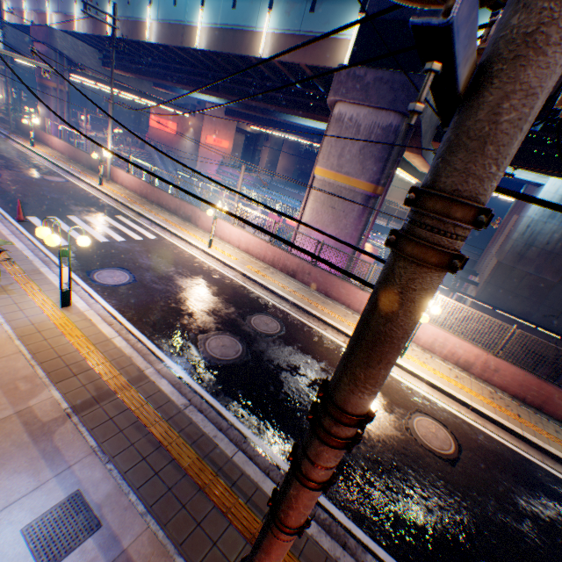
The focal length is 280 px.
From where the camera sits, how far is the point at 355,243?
1384 centimetres

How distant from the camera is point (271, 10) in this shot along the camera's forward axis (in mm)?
14008

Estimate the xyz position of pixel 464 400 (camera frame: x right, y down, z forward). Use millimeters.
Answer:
(5701, 3732, 8750)

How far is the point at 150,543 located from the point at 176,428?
1.71 m

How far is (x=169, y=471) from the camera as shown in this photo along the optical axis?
4.66m

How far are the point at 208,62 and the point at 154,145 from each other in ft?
99.7

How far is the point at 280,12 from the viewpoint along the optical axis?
1380 centimetres

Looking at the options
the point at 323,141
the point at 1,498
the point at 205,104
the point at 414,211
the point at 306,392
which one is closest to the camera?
the point at 414,211

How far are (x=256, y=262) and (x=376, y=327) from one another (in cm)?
1328

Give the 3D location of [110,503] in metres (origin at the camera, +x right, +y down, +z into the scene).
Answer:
(-2.48, 3.24, 4.09)

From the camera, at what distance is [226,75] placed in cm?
1986

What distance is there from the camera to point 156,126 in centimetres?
4428

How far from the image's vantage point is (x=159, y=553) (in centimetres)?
376

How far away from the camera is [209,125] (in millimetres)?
40000

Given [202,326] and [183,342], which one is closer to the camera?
[183,342]

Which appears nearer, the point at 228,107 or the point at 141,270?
the point at 141,270

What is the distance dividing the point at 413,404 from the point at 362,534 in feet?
14.0

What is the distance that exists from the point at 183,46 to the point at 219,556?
2355cm

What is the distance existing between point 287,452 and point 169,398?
8.89 ft

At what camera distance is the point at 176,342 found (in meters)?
7.77

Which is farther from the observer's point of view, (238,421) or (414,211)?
(238,421)

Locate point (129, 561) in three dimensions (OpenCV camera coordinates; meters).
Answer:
(-1.95, 3.61, 3.62)

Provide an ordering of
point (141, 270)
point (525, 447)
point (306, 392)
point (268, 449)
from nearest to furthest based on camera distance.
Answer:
point (268, 449) < point (306, 392) < point (525, 447) < point (141, 270)
